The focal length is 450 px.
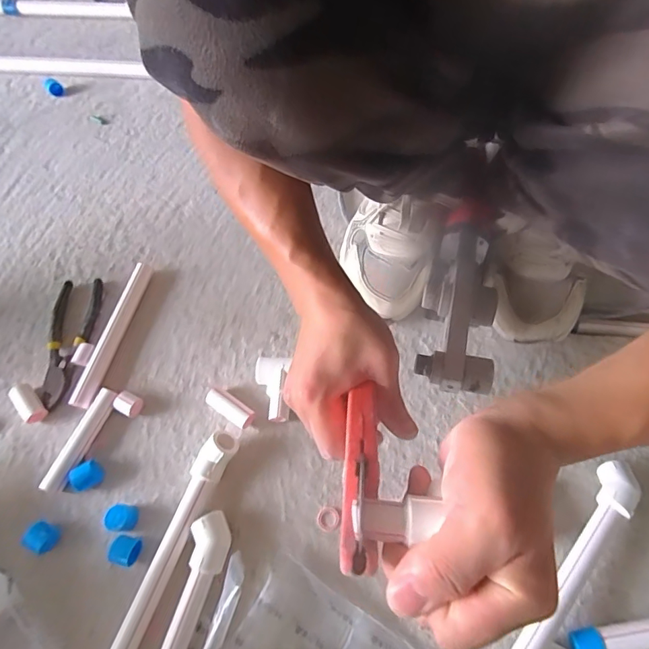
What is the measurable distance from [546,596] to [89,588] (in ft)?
1.333

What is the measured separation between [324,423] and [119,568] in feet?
0.900

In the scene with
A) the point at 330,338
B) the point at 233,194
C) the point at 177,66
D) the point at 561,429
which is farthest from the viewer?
the point at 233,194

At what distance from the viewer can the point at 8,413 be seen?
529mm

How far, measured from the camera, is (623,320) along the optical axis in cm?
50.3

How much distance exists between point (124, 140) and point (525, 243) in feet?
2.021

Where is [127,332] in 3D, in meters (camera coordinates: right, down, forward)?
(-0.231, 0.005, 0.559)

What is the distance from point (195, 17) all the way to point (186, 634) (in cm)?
45.1

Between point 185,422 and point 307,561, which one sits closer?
point 307,561

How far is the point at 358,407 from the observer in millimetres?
312

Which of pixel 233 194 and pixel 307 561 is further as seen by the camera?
pixel 307 561

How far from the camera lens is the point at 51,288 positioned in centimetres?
59.2

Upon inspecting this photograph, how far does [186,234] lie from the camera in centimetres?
61.6

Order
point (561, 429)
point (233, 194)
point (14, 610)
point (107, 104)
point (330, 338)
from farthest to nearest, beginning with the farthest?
point (107, 104)
point (14, 610)
point (233, 194)
point (330, 338)
point (561, 429)

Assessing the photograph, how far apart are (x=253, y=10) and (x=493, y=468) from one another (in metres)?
0.219

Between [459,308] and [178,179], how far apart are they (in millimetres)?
464

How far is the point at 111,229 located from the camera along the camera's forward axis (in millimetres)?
630

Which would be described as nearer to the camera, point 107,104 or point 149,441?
point 149,441

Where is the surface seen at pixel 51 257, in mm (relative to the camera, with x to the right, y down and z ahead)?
(-356, -92, 618)

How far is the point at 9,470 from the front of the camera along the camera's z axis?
50.6cm

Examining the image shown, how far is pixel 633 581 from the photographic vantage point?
0.400 m

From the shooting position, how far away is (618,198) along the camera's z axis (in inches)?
6.51

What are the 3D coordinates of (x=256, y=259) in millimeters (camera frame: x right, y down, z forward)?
(-85, -88, 588)
